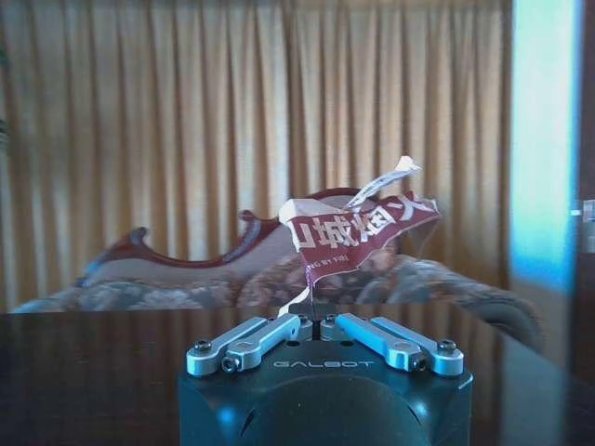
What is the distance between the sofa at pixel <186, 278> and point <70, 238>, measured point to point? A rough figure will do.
4 ft.
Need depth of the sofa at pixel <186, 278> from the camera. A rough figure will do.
6 ft.
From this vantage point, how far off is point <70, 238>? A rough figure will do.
8 ft.
